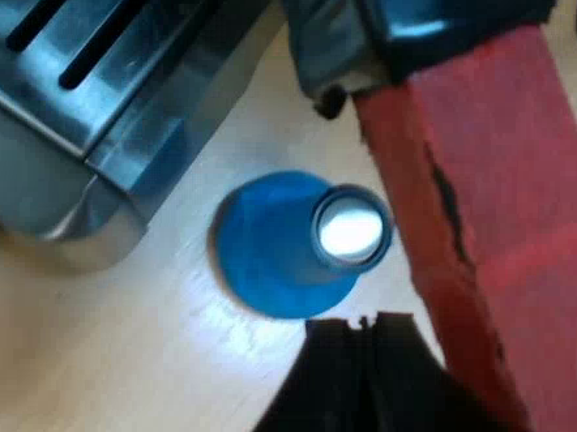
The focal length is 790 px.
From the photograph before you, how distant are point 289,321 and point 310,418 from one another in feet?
0.612

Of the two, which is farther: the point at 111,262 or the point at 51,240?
the point at 111,262

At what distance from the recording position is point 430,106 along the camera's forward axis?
0.292ft

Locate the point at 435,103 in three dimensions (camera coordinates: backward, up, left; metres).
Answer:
(-0.089, 0.013, -0.017)

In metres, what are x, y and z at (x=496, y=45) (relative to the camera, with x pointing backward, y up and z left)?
(-0.092, 0.020, -0.025)

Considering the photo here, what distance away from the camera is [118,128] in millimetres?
207

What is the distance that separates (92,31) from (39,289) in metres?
0.087

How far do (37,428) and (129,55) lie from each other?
11.8 centimetres

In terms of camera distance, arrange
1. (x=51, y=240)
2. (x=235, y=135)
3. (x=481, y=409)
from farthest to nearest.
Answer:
(x=235, y=135) → (x=51, y=240) → (x=481, y=409)

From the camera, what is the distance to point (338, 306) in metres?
0.278

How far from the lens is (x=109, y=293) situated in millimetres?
257

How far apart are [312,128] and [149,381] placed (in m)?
0.102

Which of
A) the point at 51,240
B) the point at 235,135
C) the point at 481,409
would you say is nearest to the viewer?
the point at 481,409

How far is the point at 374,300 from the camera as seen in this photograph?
282 mm

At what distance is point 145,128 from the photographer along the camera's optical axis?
0.210 metres

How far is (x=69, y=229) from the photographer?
205mm

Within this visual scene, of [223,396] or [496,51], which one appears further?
[223,396]

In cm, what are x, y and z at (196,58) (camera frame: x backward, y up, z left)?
(-21.6, 4.3, 2.5)

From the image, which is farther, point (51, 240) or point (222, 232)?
point (222, 232)

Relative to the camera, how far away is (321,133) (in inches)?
11.11

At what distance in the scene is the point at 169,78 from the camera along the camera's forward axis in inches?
8.37

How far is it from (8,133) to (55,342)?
7.9 cm

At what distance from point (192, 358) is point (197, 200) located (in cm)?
5.2
